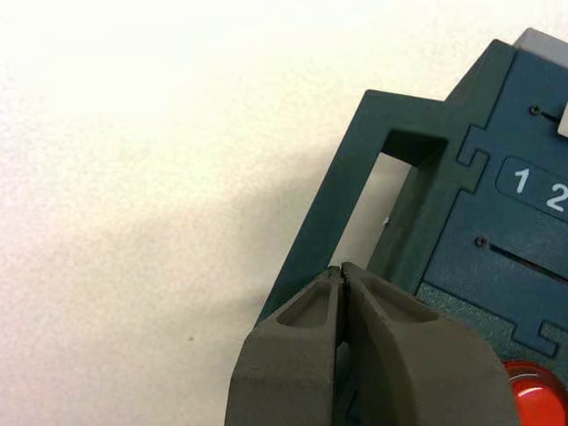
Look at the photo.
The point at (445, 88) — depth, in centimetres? I'd say 23.2 cm.
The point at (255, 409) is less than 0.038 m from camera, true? No
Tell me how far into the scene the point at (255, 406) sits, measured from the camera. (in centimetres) The camera is 6.9 cm from the point at (255, 406).
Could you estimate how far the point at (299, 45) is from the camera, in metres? The point at (299, 45) sits about 0.242 m away.
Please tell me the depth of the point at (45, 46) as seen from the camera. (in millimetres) Close to 255 mm.
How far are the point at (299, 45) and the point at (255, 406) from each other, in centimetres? Approximately 22.3 cm.
